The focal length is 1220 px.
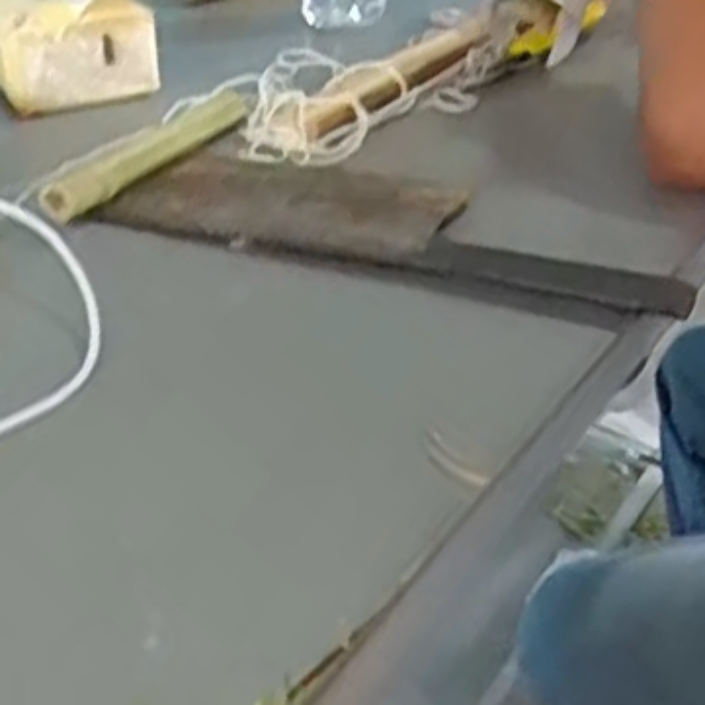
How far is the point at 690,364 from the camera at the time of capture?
3.470 ft

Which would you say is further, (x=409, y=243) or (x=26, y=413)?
(x=409, y=243)

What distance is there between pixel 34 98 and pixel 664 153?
0.381 metres

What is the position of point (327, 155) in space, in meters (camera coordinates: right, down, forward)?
(-0.014, -0.111, 0.680)

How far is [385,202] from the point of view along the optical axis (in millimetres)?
604

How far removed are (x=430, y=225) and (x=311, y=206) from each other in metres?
0.066

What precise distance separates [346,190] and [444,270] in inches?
4.24

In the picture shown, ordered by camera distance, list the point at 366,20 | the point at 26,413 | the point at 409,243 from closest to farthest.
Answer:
the point at 26,413
the point at 409,243
the point at 366,20

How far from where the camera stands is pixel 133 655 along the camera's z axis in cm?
35.8

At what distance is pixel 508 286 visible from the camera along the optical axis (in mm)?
523

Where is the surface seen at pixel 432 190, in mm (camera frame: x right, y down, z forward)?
(41, -82, 614)

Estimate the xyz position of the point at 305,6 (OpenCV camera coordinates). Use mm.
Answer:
(-37, -268, 930)

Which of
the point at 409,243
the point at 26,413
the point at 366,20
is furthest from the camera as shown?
the point at 366,20

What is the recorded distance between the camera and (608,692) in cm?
82.5

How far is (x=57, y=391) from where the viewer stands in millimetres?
483

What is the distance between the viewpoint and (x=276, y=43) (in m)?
0.904

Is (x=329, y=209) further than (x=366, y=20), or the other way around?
(x=366, y=20)

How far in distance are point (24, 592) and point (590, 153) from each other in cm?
51.2

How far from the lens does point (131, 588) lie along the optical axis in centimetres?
38.1

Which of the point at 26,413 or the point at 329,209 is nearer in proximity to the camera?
the point at 26,413

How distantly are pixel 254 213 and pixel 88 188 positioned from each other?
0.081m

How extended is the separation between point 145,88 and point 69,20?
2.44 inches

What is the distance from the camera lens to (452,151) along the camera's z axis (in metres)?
0.707
